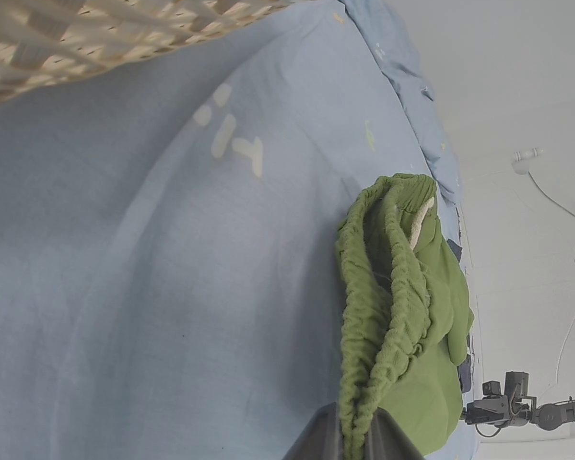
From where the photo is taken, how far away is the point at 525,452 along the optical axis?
14.02 inches

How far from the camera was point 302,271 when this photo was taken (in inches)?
5.60

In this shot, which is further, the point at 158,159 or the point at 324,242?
the point at 324,242

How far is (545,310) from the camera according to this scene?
1.902 ft

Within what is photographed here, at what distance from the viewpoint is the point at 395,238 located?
119mm

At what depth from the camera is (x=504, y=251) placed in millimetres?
817

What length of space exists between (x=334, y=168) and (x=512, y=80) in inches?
73.01

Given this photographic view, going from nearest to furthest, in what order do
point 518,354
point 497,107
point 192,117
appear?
1. point 192,117
2. point 518,354
3. point 497,107

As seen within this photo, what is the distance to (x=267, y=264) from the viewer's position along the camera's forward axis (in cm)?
12.5

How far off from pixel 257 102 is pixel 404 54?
61.8cm

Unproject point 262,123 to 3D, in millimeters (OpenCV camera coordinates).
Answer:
(-16, -62, 146)

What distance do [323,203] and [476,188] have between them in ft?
4.371

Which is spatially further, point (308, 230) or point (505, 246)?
point (505, 246)

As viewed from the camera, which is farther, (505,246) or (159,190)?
(505,246)

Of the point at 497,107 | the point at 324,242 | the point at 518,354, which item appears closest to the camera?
the point at 324,242

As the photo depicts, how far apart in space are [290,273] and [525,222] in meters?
1.248

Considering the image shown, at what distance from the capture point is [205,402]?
0.081 m

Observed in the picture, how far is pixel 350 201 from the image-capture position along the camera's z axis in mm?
209

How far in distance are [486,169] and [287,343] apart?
59.73 inches

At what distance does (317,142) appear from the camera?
7.50 inches

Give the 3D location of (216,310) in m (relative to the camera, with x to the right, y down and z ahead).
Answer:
(-0.030, 0.031, 0.098)

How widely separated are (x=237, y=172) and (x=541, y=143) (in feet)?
5.619

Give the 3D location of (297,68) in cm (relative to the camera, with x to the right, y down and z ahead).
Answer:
(0.2, -13.5, 19.8)
